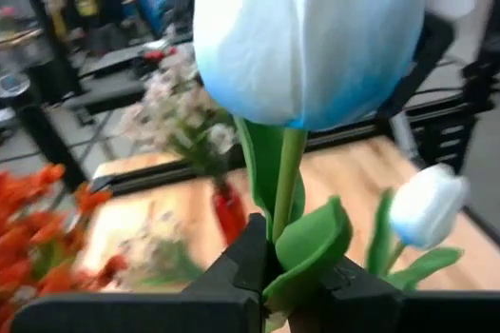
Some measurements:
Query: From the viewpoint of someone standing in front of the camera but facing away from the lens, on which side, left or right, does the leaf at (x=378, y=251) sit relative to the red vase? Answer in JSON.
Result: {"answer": "right"}
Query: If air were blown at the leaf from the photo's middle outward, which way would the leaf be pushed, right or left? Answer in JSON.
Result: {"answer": "right"}
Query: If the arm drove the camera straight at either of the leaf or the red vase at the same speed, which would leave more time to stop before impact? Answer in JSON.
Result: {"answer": "the red vase"}
